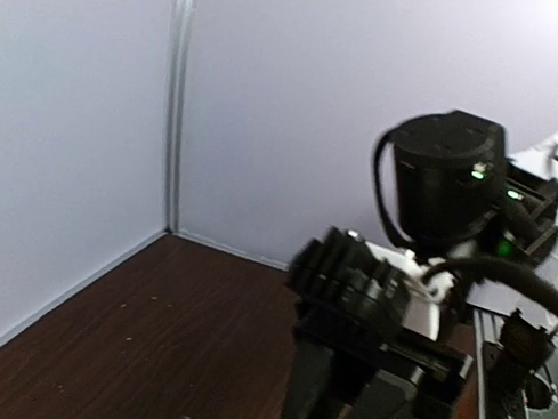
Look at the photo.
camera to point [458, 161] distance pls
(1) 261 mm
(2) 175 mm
(2)

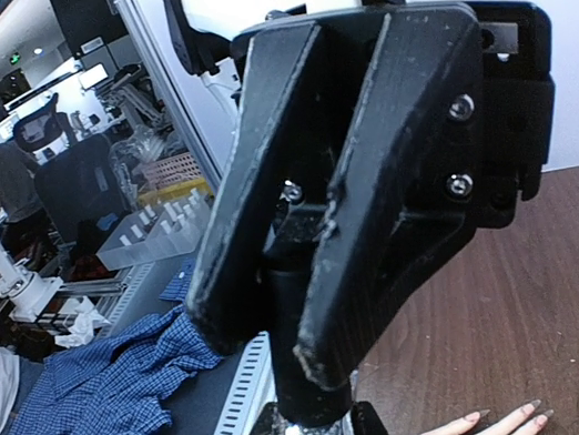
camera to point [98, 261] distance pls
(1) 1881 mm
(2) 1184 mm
(2)

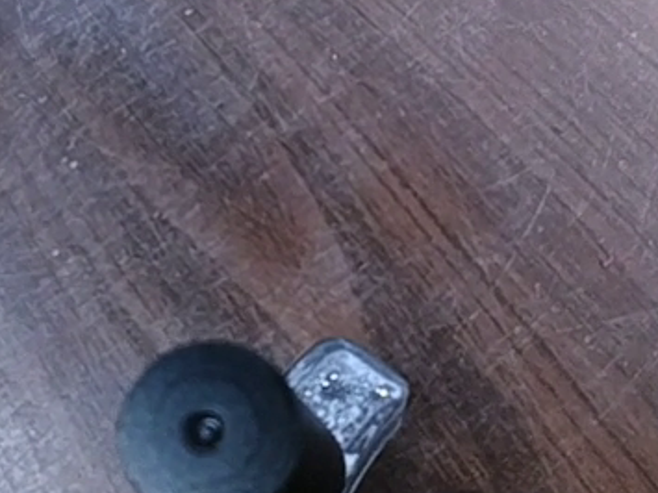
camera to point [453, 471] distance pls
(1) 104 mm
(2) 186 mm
(1)

